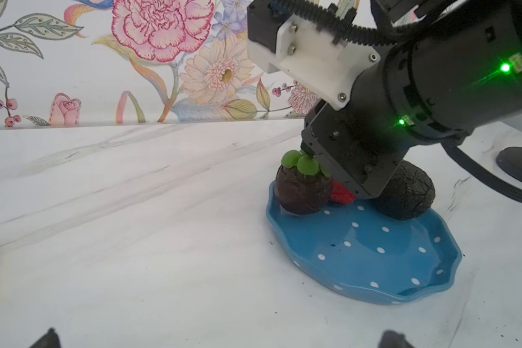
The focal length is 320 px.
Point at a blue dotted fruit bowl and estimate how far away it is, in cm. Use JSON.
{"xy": [380, 259], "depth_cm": 31.5}
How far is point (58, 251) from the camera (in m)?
0.30
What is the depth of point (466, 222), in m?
0.39
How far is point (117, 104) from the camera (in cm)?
54.6
